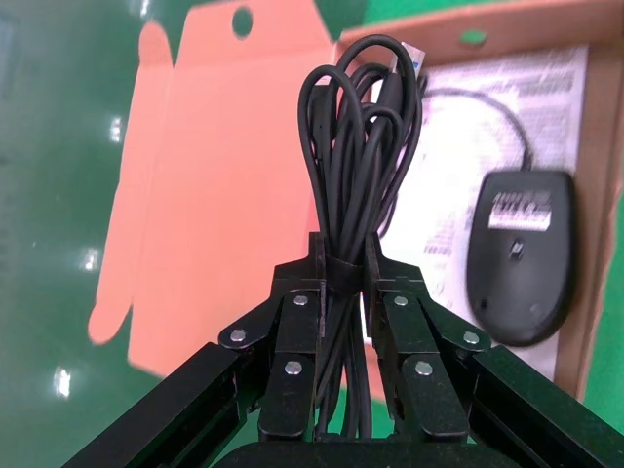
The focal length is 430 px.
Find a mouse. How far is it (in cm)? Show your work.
Pixel: (522, 234)
Edge pixels: (520, 171), (520, 346)
Size in the image = 346 - 171 = 175 px
Physical size ≈ 10.0 cm
Distance = focal length × physical size / size in the image = 430 × 10.0 / 175 = 24.6 cm
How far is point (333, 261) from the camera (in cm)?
15.4
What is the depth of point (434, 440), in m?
0.076
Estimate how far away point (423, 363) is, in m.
0.094
